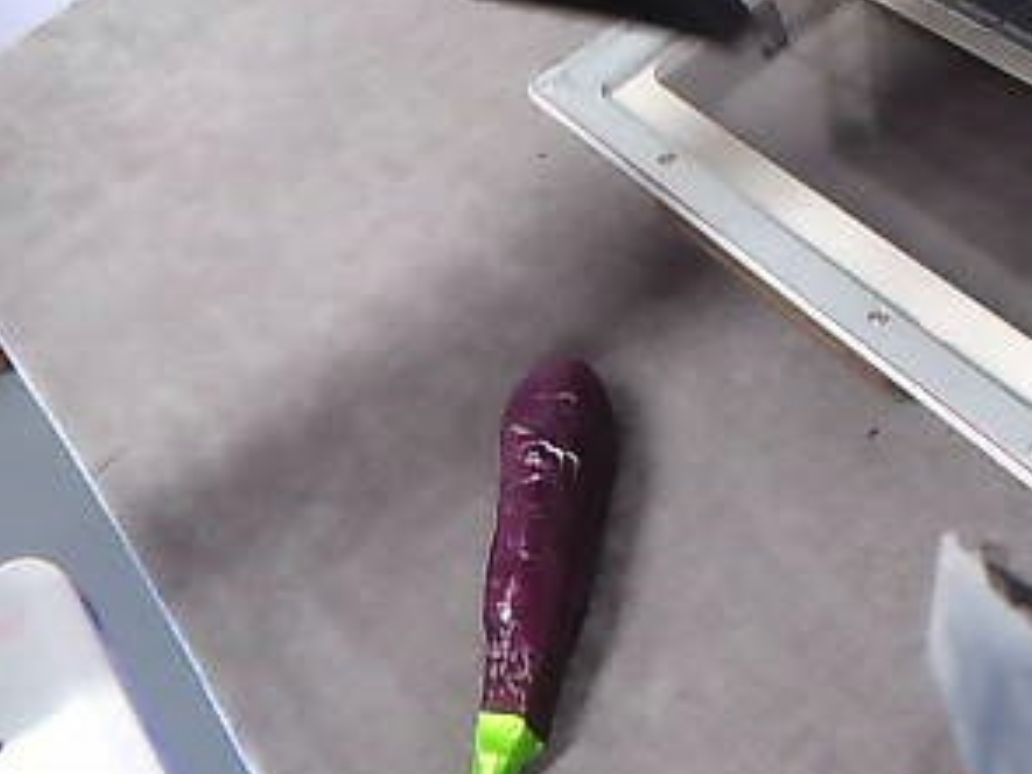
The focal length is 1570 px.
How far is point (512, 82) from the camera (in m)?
0.760
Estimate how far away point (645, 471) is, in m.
0.602
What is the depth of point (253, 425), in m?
0.684
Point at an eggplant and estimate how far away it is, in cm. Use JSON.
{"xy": [536, 569], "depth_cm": 55.7}
